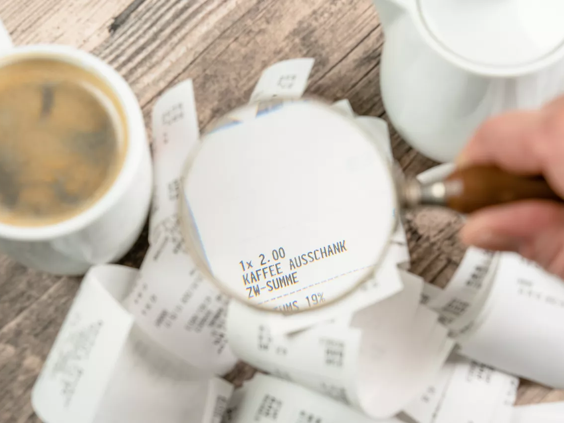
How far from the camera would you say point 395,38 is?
0.35 metres

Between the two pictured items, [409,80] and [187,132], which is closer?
[409,80]

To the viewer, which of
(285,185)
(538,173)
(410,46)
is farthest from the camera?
(285,185)

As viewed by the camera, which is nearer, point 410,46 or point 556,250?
point 556,250

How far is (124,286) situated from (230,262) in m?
0.08

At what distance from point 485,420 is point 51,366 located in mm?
294

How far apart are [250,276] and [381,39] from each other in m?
0.20

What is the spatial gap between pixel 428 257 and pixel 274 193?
12 centimetres

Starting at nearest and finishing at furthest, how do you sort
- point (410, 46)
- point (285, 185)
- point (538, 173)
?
point (538, 173), point (410, 46), point (285, 185)

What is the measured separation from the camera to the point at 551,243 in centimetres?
28

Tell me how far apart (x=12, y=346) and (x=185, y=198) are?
0.54 feet

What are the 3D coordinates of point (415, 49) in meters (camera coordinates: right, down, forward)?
(0.07, -0.09, 0.33)

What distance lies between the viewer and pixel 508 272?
396 mm

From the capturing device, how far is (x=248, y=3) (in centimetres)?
45

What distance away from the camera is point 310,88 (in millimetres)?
438

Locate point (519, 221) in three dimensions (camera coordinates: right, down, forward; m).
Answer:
(0.10, 0.00, 0.26)

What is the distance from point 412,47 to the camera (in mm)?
334

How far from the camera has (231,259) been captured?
38 centimetres

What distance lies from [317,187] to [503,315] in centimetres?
15

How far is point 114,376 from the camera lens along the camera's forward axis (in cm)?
37

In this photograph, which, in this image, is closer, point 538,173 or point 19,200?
point 538,173

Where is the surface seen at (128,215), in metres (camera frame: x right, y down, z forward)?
(-0.09, 0.00, 0.36)

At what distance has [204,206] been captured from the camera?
0.40m
